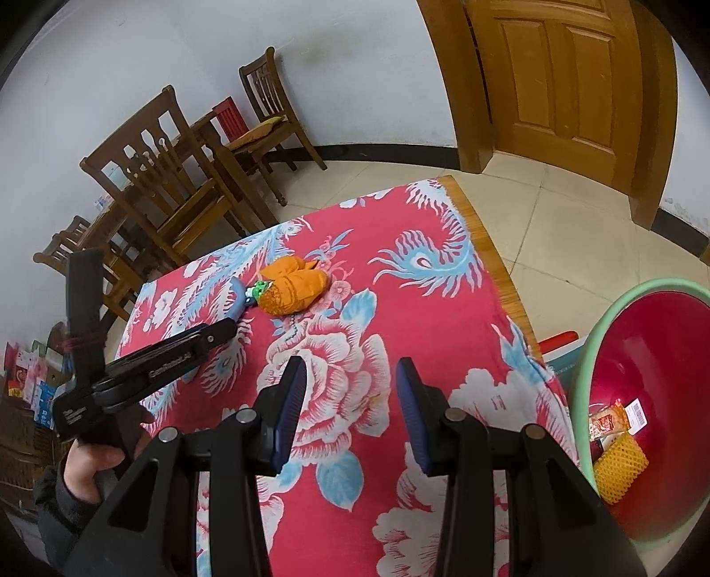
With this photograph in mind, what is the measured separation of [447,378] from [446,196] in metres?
0.191

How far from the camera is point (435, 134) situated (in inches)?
44.22

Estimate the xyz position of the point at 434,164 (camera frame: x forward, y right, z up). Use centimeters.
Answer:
(126.5, 42.7, 67.8)

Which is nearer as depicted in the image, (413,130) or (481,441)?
(481,441)

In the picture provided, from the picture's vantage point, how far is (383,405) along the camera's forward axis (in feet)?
0.544

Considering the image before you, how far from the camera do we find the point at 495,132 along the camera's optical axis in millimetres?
1088

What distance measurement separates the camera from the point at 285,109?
133.0 centimetres

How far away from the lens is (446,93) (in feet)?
2.938

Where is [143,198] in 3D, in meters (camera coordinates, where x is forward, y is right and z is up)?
(0.742, -0.774, 0.354)

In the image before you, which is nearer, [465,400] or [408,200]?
[465,400]

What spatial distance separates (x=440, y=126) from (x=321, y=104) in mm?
747

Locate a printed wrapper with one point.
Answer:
(617,420)

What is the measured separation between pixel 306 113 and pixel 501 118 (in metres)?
1.174

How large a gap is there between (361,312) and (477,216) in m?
0.145

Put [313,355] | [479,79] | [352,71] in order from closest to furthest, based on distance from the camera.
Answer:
1. [313,355]
2. [479,79]
3. [352,71]

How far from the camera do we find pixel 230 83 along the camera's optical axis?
1.480 meters

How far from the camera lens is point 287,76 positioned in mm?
1255

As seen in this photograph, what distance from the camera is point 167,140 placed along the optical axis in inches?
27.31

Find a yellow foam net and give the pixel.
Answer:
[621, 466]
